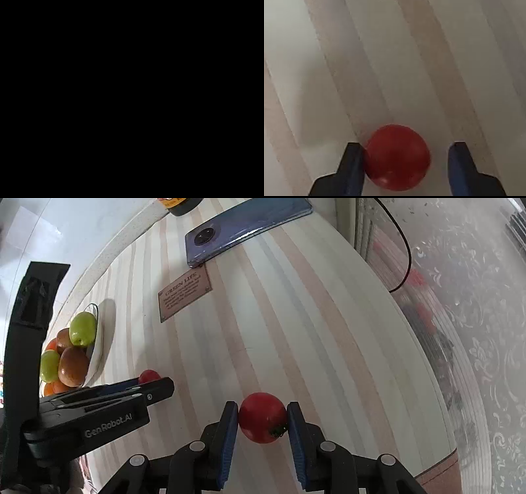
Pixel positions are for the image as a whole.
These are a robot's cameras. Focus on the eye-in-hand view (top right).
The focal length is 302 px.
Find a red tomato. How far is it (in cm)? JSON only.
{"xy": [398, 156], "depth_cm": 11.0}
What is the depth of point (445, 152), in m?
0.129
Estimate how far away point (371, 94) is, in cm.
12.9
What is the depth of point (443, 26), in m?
0.133
